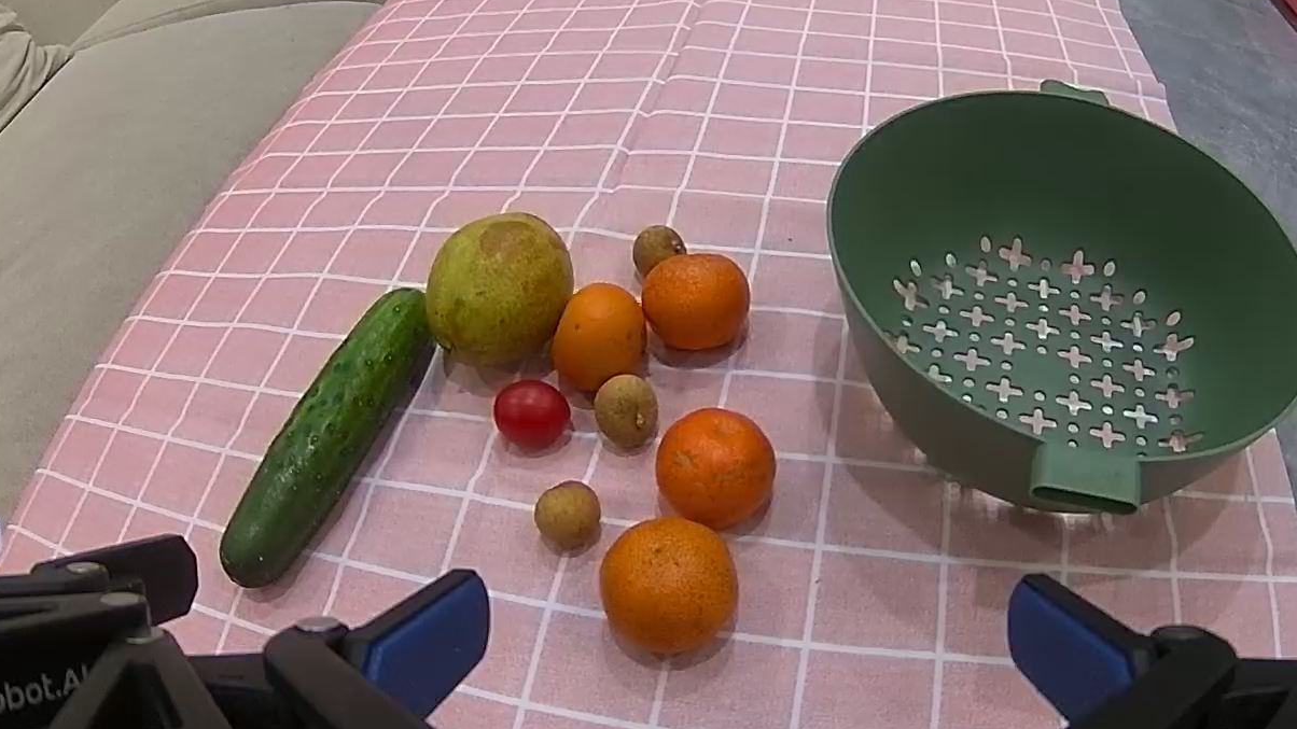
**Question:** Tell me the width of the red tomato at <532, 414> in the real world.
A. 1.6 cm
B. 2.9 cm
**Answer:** B. 2.9 cm

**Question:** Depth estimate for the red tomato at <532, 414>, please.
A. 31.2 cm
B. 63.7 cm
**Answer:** A. 31.2 cm

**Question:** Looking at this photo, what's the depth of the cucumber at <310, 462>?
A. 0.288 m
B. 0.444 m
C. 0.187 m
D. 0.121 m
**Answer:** A. 0.288 m

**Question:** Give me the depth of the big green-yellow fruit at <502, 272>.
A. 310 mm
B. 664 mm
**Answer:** A. 310 mm

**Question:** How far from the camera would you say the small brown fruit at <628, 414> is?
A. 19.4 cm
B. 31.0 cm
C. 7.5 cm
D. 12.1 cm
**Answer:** B. 31.0 cm

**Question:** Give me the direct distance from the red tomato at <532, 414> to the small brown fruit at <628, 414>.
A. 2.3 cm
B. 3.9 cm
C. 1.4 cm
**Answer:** B. 3.9 cm

